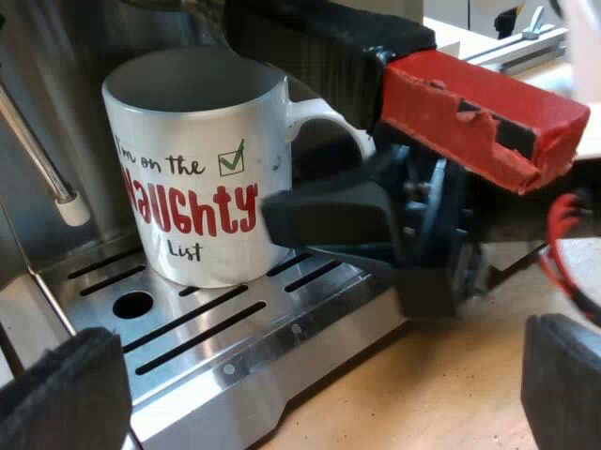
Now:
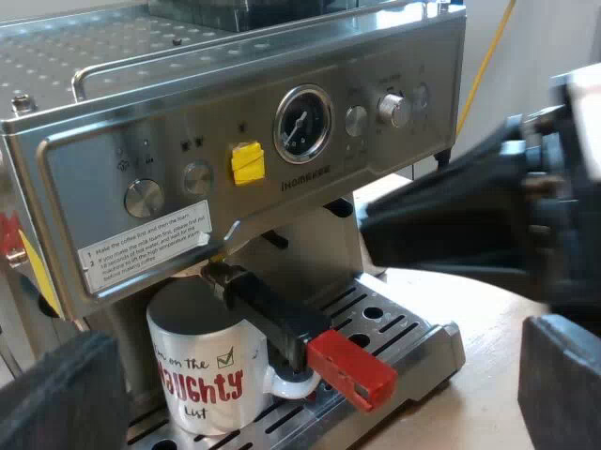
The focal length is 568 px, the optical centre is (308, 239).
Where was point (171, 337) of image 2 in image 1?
[142, 117]
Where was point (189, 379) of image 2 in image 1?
[173, 193]
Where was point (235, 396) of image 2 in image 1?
[245, 226]
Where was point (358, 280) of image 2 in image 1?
hidden
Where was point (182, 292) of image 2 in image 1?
[167, 66]
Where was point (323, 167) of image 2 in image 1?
out of view
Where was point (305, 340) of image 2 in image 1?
[382, 57]
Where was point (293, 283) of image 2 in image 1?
hidden
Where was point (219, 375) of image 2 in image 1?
[221, 188]
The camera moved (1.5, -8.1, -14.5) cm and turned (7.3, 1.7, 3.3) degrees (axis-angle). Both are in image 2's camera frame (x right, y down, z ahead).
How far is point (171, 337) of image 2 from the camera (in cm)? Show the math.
Same point in image 1: (142, 117)
Lens distortion: small
Corrected for the turn = (142, 117) rotated by (-7.3, -1.7, -3.3) degrees = (122, 200)
Disparity in y = 200 - 337 = -137 px
Pixels from centre = 200 - 239 = -39 px
Depth = (focal length * move down - pixels from centre * move ahead) / disparity = (568 * (-8.1) - (-39) * (-14.5)) / (-137) = (-4600.8 - 565.5) / (-137) = -5166.3 / (-137) = 37.7 cm
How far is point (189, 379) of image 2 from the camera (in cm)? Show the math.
Same point in image 1: (173, 193)
Lens distortion: small
Corrected for the turn = (173, 193) rotated by (-7.3, -1.7, -3.3) degrees = (155, 274)
Disparity in y = 274 - 379 = -105 px
Pixels from centre = 274 - 239 = 35 px
Depth = (focal length * move down - pixels from centre * move ahead) / disparity = (568 * (-8.1) - 35 * (-14.5)) / (-105) = (-4600.8 - (-507.5)) / (-105) = -4093.3 / (-105) = 39.0 cm
